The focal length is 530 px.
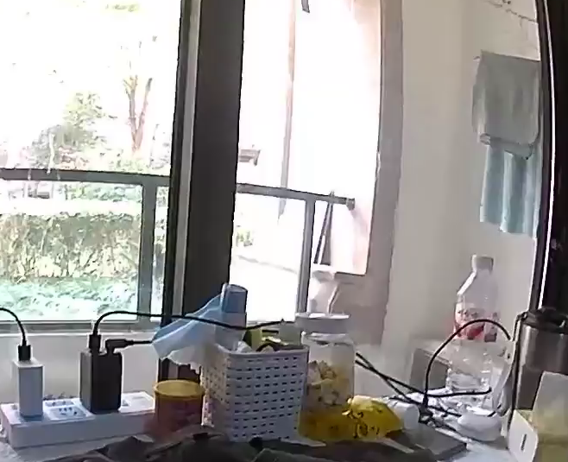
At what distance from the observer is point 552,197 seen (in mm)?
1065

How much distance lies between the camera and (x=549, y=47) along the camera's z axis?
1.074m

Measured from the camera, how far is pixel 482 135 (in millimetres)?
1924

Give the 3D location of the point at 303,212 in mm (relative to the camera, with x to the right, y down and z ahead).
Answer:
(93, -91, 2524)

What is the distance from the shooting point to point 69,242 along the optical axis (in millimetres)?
1677

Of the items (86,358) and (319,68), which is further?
(319,68)

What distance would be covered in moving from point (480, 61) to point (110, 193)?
4.884 feet

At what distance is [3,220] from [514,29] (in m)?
2.151

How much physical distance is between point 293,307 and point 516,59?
1530 millimetres

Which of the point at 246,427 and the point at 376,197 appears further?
the point at 376,197

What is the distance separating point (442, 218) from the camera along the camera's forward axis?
2.567 metres

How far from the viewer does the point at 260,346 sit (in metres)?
0.545

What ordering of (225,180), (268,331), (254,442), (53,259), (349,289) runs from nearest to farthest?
(254,442) → (268,331) → (225,180) → (53,259) → (349,289)

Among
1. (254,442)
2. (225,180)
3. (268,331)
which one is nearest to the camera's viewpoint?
(254,442)

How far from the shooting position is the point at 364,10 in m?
2.433

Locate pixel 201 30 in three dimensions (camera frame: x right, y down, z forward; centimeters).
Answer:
(-9.5, -26.9, 66.8)

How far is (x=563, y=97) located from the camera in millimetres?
1061

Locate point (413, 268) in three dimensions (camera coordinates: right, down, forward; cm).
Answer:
(63.4, 15.7, 253.9)

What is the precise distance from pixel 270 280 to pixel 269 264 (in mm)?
73

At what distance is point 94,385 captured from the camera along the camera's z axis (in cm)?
53.3

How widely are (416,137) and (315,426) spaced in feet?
6.928

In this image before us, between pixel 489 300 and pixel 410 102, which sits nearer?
pixel 489 300

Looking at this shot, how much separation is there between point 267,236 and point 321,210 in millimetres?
320
